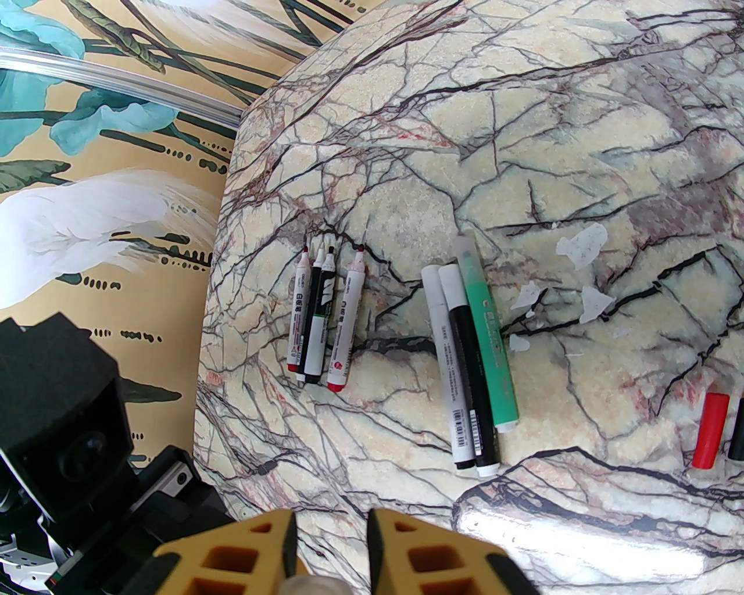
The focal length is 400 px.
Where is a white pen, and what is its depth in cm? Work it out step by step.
Location: (355, 278)
Opposite edges: (334, 391), (362, 248)
Span in the image = √((362 - 334)² + (391 - 248)²) = 146 px
True span ≈ 12.8 cm
Depth = focal length · true span / span in the image = 400 · 12.8 / 146 = 35.1 cm
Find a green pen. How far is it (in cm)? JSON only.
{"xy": [476, 288], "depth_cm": 24.2}
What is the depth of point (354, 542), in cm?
29.8
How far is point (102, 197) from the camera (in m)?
0.601
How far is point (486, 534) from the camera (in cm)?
20.9
